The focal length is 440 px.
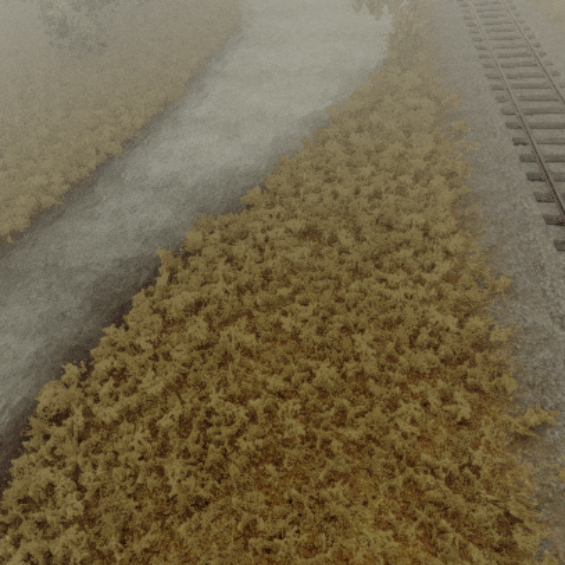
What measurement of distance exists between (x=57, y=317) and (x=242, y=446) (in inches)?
271

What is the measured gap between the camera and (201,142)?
1850 cm

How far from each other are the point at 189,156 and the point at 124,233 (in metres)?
5.01

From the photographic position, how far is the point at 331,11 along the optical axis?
93.7ft

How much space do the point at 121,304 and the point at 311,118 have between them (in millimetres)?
11797

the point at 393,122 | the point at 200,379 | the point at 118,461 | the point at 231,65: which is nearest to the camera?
the point at 118,461

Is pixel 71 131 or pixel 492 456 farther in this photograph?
pixel 71 131

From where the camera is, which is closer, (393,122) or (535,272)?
(535,272)

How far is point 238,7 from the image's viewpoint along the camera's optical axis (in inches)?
1186

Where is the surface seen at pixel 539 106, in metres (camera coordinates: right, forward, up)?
(9.05, 17.00, 6.41)

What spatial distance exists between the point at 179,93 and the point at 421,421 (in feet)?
61.4

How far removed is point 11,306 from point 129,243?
13.5ft

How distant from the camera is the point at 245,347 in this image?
37.1ft

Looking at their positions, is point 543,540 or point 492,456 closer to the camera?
point 543,540

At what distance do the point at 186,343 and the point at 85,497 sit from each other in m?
3.94

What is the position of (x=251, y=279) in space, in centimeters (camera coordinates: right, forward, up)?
(-94, 1267, 11)

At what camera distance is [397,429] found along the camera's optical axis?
1001 centimetres

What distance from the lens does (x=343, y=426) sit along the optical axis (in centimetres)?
1005

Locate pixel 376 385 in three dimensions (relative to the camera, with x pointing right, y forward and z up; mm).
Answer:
(1951, 10267, -2186)

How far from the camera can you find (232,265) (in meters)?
13.3

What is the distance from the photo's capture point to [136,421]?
10.2 m

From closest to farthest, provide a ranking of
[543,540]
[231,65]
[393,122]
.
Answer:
1. [543,540]
2. [393,122]
3. [231,65]

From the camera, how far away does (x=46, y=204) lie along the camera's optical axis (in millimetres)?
15684
